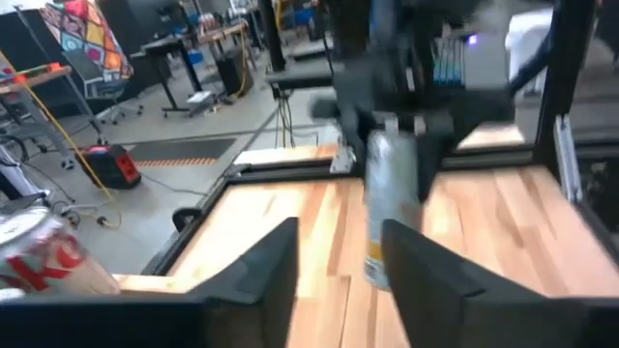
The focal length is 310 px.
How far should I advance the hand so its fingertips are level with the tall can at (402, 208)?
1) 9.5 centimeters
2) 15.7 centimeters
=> 2) 15.7 centimeters
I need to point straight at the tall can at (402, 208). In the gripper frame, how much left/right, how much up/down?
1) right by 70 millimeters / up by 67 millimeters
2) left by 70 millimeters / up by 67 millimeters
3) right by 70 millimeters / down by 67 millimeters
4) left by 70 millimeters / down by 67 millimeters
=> 3) right by 70 millimeters / down by 67 millimeters
